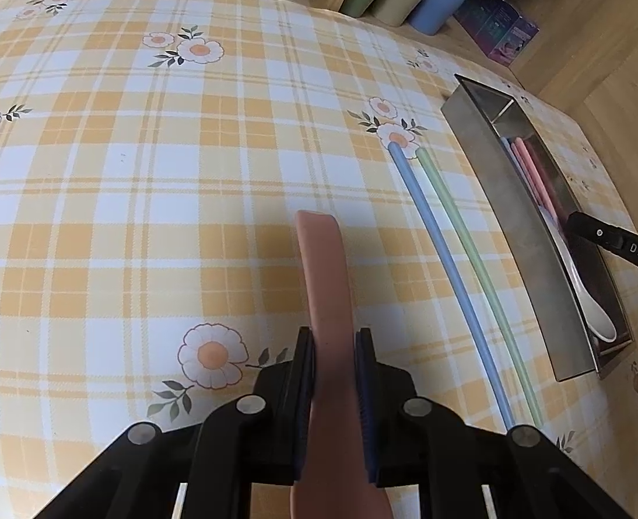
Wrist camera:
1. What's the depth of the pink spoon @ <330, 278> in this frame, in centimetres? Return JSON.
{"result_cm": 12.7}
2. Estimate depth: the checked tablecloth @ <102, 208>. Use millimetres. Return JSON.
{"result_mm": 159}
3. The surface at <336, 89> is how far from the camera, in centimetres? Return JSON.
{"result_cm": 26.8}
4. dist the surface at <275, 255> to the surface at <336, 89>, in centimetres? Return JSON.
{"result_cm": 16.4}
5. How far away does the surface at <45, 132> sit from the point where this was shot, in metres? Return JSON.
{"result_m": 0.161}
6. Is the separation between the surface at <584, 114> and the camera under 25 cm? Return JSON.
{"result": false}
